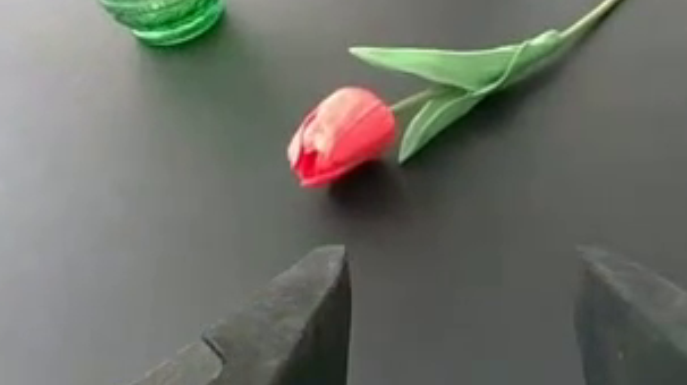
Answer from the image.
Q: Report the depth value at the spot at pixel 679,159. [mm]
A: 283 millimetres
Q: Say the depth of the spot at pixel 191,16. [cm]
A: 39.6 centimetres
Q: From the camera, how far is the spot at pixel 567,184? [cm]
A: 28.7 centimetres
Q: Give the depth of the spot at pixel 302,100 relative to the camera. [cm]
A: 35.5 centimetres
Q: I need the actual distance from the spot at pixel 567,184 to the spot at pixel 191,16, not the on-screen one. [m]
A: 0.222 metres
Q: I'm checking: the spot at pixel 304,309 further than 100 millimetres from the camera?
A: nope
